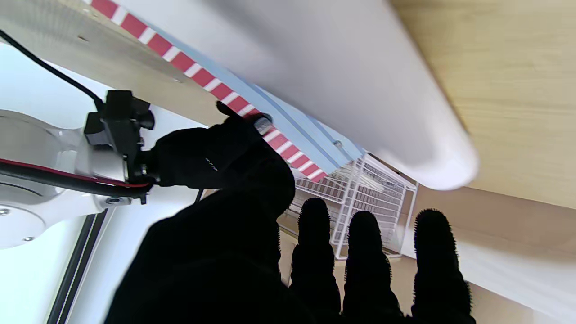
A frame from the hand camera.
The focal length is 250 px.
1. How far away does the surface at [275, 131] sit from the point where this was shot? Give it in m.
Estimated at 0.260 m.
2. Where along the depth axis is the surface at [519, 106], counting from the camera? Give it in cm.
About 14.9 cm from the camera.
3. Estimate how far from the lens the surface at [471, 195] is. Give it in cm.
That's 47.3 cm.
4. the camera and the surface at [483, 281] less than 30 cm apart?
nope
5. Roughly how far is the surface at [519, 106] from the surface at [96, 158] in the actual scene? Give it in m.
I'd say 0.329 m.
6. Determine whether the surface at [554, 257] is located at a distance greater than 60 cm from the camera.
nope
